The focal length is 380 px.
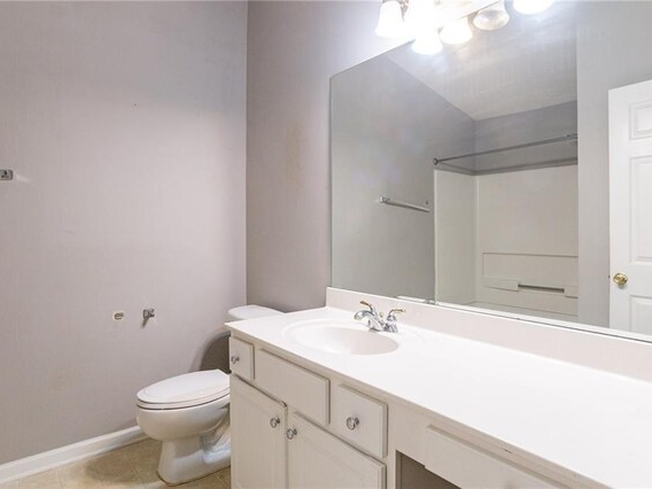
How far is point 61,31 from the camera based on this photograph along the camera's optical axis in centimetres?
185

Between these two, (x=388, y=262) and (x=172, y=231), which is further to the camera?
(x=172, y=231)

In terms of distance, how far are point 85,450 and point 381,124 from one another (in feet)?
7.05

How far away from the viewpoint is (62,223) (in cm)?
187

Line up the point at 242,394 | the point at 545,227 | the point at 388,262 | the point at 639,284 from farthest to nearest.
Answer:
the point at 388,262 > the point at 242,394 > the point at 545,227 > the point at 639,284

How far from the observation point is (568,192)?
1.03 metres

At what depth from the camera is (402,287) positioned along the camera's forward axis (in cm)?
153

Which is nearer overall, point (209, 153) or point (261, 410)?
point (261, 410)

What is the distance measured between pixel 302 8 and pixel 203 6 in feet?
2.25

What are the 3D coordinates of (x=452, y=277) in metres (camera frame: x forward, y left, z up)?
(1.35, -0.46, -0.12)

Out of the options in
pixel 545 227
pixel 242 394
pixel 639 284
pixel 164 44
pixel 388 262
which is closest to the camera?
pixel 639 284

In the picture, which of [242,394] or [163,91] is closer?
[242,394]

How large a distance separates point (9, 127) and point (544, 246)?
222cm

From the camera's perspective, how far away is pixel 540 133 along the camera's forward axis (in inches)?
43.3

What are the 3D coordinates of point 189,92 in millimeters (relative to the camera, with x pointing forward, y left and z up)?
(2217, 786, 883)

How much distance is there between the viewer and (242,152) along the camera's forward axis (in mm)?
2424

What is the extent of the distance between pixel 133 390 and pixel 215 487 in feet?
2.40

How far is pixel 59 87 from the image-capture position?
72.5 inches

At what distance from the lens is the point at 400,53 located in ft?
4.95

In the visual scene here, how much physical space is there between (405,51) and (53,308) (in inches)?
78.1

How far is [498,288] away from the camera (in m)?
1.20

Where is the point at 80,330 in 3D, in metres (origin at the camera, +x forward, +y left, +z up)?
(1.93, 1.22, -0.43)

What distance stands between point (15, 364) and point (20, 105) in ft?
3.87
